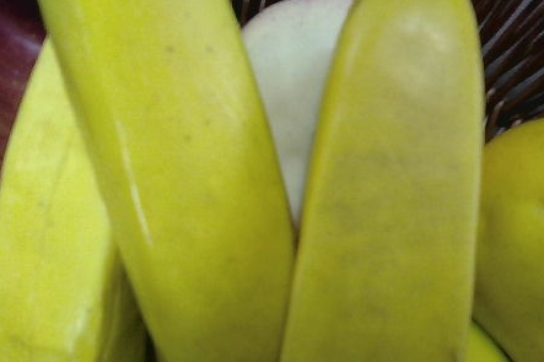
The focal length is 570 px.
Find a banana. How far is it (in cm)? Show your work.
Pixel: (377, 327)
Edges: (305, 204), (475, 229)
Apparent size = √((475 − 305)² + (229 − 204)²) = 172 px
True size ≈ 3.5 cm
Depth = focal length × true size / apparent size = 570 × 3.5 / 172 = 11.6 cm
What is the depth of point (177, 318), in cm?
12.0
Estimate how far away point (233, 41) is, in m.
0.116
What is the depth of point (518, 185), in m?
0.152
